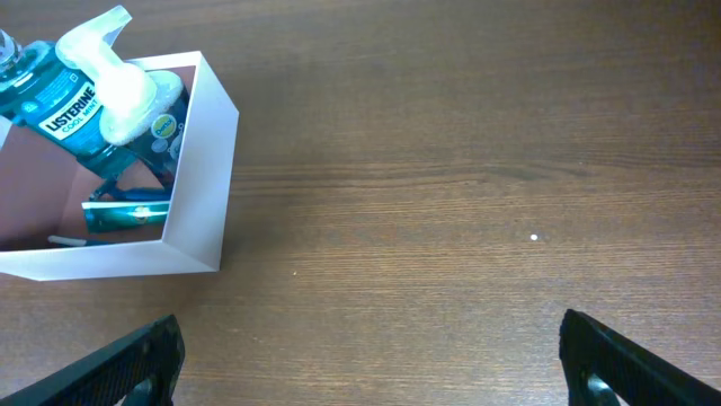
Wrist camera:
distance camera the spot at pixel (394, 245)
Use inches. roughly 13.5 in
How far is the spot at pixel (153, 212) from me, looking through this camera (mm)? roughly 363 mm
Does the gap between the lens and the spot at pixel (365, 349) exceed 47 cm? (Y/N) N
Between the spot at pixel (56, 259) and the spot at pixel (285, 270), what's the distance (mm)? roughly 188 mm
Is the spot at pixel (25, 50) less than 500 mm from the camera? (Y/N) Y
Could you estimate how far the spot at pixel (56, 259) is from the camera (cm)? roughly 30.0 cm
